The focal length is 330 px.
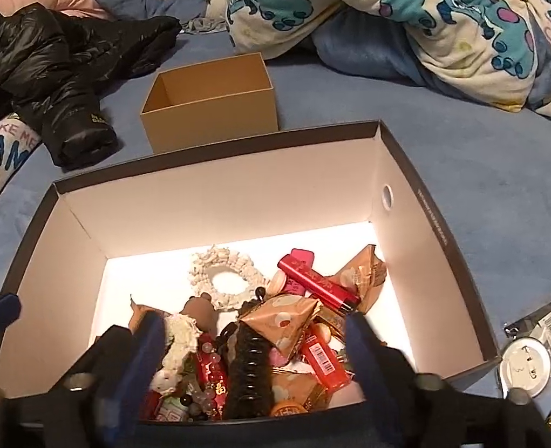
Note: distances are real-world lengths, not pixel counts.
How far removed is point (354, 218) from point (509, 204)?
0.204 m

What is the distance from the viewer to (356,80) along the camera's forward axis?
0.593 m

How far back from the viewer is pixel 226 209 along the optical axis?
1.005 feet

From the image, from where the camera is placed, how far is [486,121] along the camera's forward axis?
456 millimetres

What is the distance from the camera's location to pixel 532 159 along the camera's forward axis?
1.242 ft

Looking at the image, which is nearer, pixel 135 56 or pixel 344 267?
pixel 344 267

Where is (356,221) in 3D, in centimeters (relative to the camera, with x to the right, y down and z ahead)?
(8.4, -0.3, 33.7)

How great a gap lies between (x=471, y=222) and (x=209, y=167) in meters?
0.282

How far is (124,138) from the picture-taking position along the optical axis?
0.543 meters

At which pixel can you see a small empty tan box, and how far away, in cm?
[211,100], 43.1 cm

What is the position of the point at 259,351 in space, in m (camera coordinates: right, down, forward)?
(-0.011, 0.094, 0.231)

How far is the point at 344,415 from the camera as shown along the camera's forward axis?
0.131m

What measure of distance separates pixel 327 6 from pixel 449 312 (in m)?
0.589

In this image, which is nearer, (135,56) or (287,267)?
(287,267)

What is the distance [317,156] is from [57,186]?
0.791ft

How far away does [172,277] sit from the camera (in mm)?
320

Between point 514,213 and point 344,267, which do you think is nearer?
point 344,267

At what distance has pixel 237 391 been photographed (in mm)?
195

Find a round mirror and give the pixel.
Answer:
(522, 367)

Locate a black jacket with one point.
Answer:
[44, 70]
